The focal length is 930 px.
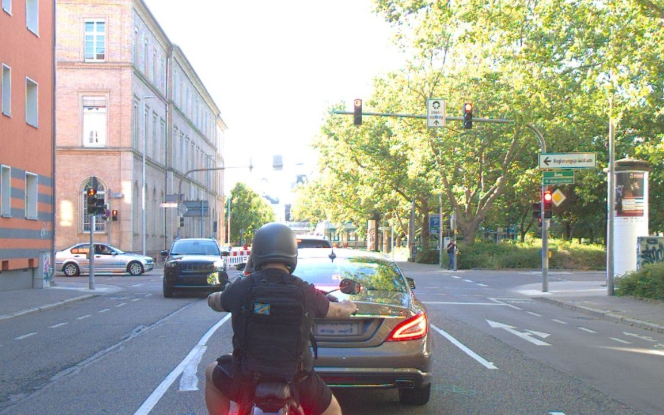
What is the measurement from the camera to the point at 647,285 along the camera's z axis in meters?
24.5

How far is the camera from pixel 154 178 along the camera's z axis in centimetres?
5533

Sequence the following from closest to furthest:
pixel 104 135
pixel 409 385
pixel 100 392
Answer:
pixel 409 385
pixel 100 392
pixel 104 135

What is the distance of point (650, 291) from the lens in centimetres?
2422

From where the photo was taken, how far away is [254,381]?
491 cm

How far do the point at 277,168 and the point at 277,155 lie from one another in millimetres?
660

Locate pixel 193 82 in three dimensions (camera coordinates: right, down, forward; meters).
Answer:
(-10.68, -9.18, 71.73)

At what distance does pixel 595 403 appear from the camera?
906 centimetres

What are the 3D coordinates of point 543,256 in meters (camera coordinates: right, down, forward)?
(11.53, 2.53, 50.71)

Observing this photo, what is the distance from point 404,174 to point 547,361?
5806 centimetres

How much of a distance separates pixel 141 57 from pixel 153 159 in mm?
6760

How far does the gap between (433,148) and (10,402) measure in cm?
4751

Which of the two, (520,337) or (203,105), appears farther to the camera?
(203,105)

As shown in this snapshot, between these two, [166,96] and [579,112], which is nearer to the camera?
[579,112]

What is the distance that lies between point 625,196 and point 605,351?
19.6m

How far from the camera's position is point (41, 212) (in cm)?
2969

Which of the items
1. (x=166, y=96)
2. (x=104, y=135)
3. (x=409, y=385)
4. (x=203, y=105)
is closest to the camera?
(x=409, y=385)

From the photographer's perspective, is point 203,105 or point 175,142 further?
point 203,105

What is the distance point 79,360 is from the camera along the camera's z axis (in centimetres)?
1244

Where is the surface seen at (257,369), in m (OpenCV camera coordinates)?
(-0.38, 0.78, 4.71)

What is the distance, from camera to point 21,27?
27642 mm

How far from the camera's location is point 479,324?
58.8 feet

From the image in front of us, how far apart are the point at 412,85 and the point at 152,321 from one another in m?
37.0
